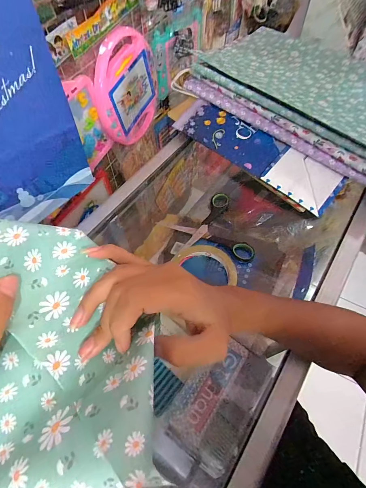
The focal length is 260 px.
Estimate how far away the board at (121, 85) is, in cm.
73.8
